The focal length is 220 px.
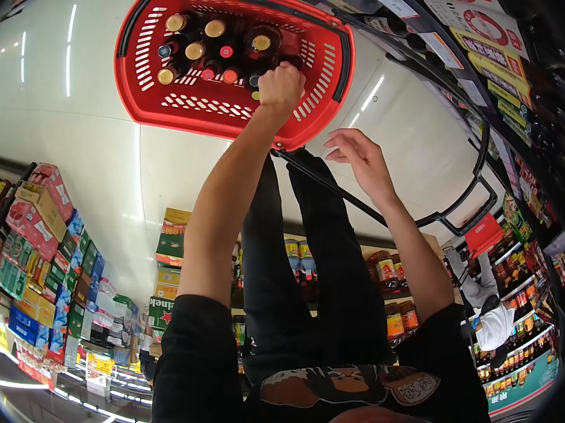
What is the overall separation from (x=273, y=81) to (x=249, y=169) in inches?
7.24

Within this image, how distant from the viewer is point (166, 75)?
0.357 meters

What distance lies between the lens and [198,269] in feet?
0.761

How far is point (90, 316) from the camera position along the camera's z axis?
1044mm

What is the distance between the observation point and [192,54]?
0.341m

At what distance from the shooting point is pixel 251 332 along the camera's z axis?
0.469m

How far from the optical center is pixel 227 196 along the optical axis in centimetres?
27.0

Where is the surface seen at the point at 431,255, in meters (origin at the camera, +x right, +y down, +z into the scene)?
(0.238, 0.071, 0.282)

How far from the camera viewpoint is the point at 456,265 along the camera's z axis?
5.193ft

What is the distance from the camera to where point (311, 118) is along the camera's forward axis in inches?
18.01

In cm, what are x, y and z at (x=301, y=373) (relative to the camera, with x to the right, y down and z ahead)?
(2.9, 22.6, 23.9)

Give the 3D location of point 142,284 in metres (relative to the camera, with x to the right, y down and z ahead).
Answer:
(-1.369, 0.731, 1.723)

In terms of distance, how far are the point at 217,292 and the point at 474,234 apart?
2.093 m

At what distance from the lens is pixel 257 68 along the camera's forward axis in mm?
427
